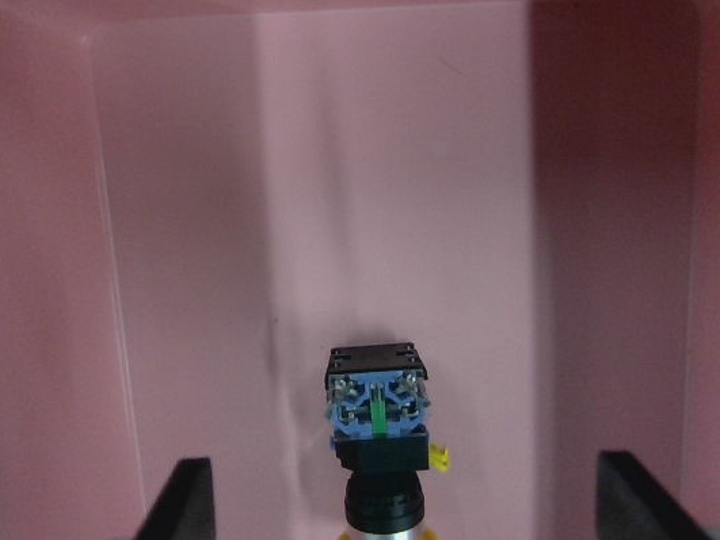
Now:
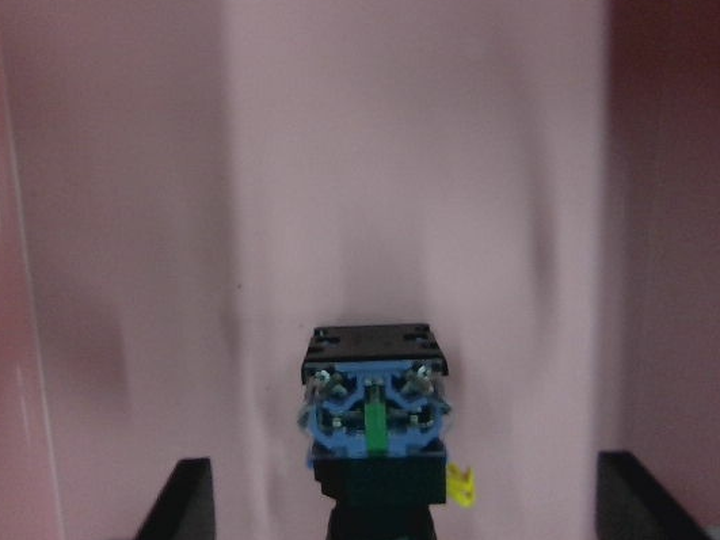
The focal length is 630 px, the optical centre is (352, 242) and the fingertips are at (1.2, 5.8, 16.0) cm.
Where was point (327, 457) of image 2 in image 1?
[345, 440]
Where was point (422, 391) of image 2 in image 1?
[410, 391]
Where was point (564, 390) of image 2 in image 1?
[513, 386]
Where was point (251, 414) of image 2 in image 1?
[286, 412]
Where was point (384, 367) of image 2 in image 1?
[383, 376]
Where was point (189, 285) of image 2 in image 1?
[238, 320]
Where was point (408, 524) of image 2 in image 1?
[403, 485]
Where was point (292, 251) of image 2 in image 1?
[314, 294]
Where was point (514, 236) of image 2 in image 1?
[473, 278]
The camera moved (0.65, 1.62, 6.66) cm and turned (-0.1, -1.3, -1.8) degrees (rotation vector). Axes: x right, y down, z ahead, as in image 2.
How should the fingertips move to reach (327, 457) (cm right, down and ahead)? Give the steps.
Same point in image 1: (345, 440)
Lens distortion: small
With the camera's turn undone = (345, 440) rotated by (0.1, 1.3, 1.8) degrees = (353, 439)
Shift in x = 353 - 327 = 26 px
Pixels from centre = 353 - 352 = 1 px
Depth = (focal length * move right - pixels from centre * move ahead) / shift = (630 * 0.65 - 1 * 6.66) / 26 = (409.5 - 6.66) / 26 = 402.84 / 26 = 15.5 cm
Right of the camera = (x - centre x) * depth / focal length = (327 - 352) * 15.5 / 630 = -0.6 cm
Down from the camera = (y - centre y) * depth / focal length = (457 - 242) * 15.5 / 630 = 5.3 cm
From the fingertips = (right, down, depth) - fingertips = (-0.6, 5.3, 15.5) - (1.2, 5.8, 16.0) = (-1.8, -0.5, -0.5) cm
If I closed now, would that point be between the fingertips? yes
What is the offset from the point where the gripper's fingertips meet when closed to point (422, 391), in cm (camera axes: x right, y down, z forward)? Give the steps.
Same point in image 1: (410, 391)
Lens distortion: small
With the camera's turn undone = (410, 391) rotated by (0.1, 1.3, 1.8) degrees = (420, 392)
Shift in x = 420 - 422 = -2 px, too small to triangulate
Depth by eye ≈ 15.1 cm
Right of the camera = (x - centre x) * depth / focal length = (422 - 352) * 15.1 / 630 = 1.7 cm
Down from the camera = (y - centre y) * depth / focal length = (391 - 242) * 15.1 / 630 = 3.6 cm
From the fingertips = (right, down, depth) - fingertips = (1.7, 3.6, 15.1) - (1.2, 5.8, 16.0) = (0.5, -2.2, -0.9) cm
If I closed now, would that point be between the fingertips? no
